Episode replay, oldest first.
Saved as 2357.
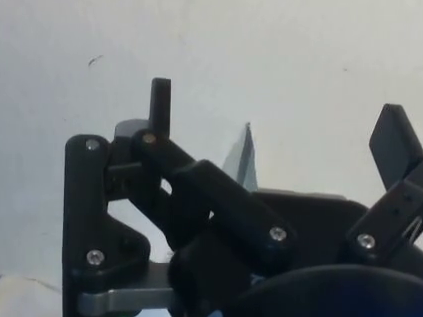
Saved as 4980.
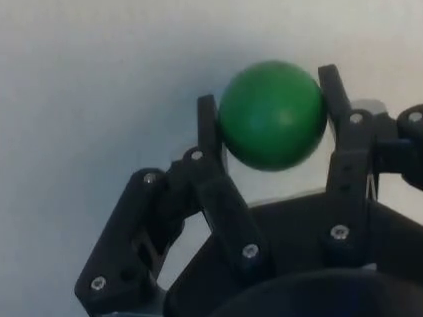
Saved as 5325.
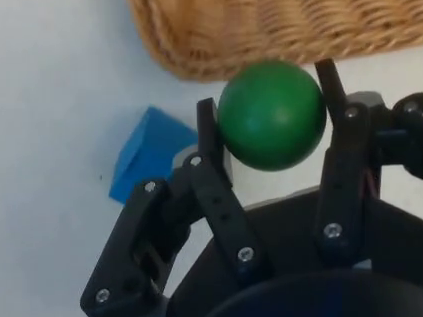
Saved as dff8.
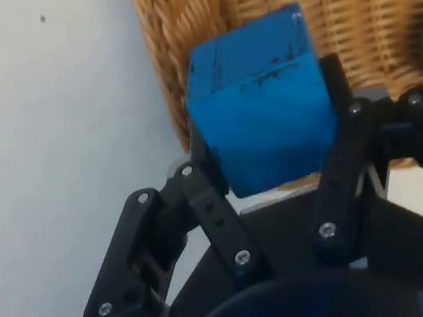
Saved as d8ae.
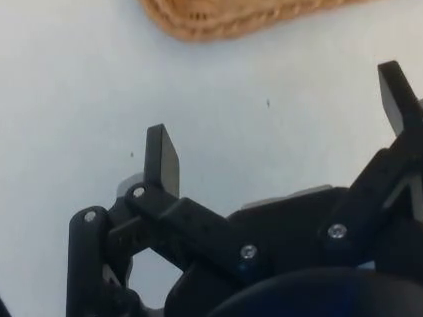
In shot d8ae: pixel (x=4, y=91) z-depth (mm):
457
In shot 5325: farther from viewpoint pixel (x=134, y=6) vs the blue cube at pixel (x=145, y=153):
blue cube at pixel (x=145, y=153)
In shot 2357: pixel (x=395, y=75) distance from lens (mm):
575
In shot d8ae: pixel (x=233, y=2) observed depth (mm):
347
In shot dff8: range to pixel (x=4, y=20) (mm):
346
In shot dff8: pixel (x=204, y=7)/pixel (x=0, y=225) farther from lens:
pixel (x=0, y=225)
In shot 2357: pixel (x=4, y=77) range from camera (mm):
537
